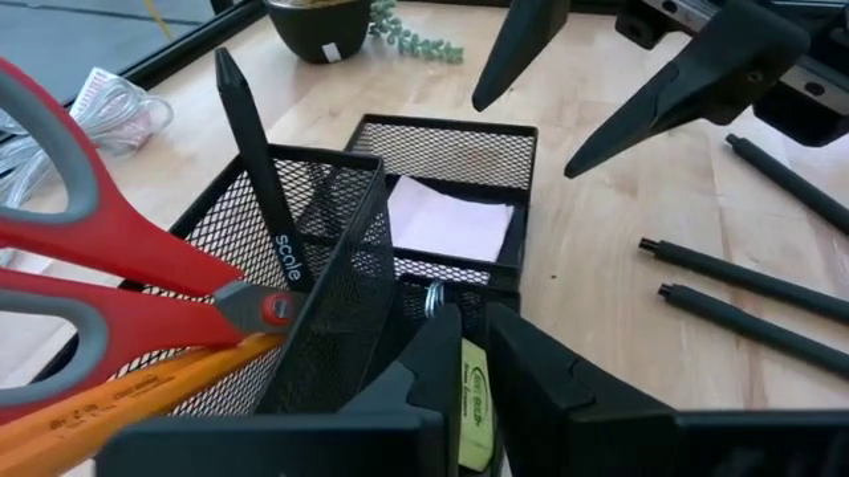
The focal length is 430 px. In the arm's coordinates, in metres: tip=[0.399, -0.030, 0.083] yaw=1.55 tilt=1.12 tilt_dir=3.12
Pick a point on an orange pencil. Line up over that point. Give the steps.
Orange pencil: pixel (147, 390)
Where the gripper would land: (456, 443)
Error right in the image ~ -0.069 m
Error up in the image ~ -0.022 m, ignoring height (the point only appears above the landing spot because of the viewpoint)
Image right, in the arm's axes = (cos(yaw), sin(yaw)) = (cos(1.55), sin(1.55)) = (0.021, 1.000)
Image up, in the arm's axes = (-sin(yaw), cos(yaw)) = (-1.000, 0.021)
Move = error right * image right + error up * image up = -0.069 * (0.021, 1.000) + (-0.022) * (-1.000, 0.021) = (0.021, -0.069) m
New position = tip + move = (0.399, -0.030) + (0.021, -0.069) = (0.420, -0.099) m
Distance to move = sqrt(0.021**2 + (-0.069)**2) = 0.072 m
Lined up before the move (within 0.02 m)? 0.072 >= 0.02, so no
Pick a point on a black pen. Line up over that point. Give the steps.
Black pen: pixel (259, 174)
Where the gripper would land: (456, 443)
Error right in the image ~ -0.066 m
Error up in the image ~ 0.055 m
Image right, in the arm's axes = (cos(yaw), sin(yaw)) = (cos(1.55), sin(1.55)) = (0.021, 1.000)
Image up, in the arm's axes = (-sin(yaw), cos(yaw)) = (-1.000, 0.021)
Move = error right * image right + error up * image up = -0.066 * (0.021, 1.000) + 0.055 * (-1.000, 0.021) = (-0.056, -0.065) m
New position = tip + move = (0.399, -0.030) + (-0.056, -0.065) = (0.343, -0.095) m
Distance to move = sqrt((-0.056)**2 + (-0.065)**2) = 0.086 m
Lined up before the move (within 0.02 m)? 0.086 >= 0.02, so no
